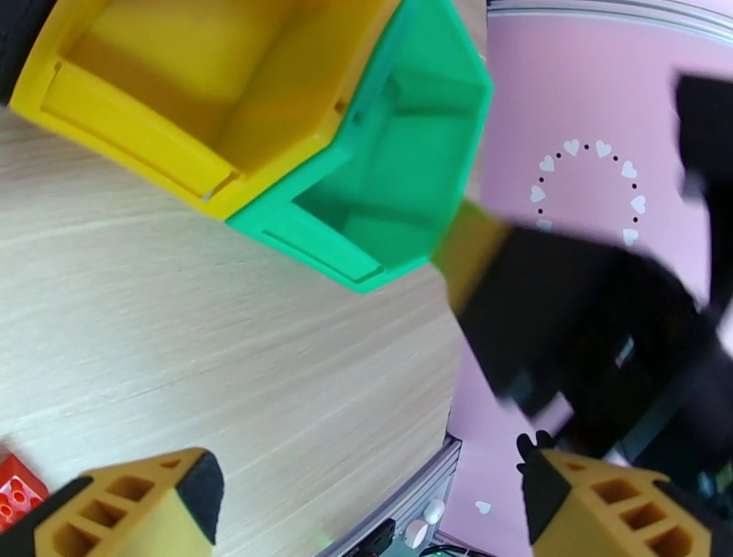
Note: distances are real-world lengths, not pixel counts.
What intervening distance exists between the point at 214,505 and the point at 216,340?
0.14 m

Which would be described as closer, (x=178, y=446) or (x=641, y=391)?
(x=641, y=391)

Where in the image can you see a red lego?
[17, 489]

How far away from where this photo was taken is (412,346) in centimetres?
40.0

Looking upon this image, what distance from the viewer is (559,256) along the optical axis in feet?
0.30

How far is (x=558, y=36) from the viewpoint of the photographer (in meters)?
0.40

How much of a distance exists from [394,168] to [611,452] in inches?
9.23

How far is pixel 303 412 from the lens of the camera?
288 mm

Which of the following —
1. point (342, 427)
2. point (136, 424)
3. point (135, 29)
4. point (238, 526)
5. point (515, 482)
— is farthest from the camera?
point (515, 482)

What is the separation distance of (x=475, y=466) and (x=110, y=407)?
2.068 feet

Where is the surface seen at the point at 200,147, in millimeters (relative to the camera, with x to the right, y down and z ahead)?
(-66, -55, 133)

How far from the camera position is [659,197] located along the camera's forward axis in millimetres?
376

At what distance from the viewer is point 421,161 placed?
0.847 feet

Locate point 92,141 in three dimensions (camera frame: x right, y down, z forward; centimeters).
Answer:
(-10.3, -5.4, 10.5)

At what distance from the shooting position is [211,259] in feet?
0.65

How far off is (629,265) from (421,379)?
1.234 ft

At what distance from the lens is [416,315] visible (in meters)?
0.39

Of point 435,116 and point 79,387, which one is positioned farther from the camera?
point 435,116
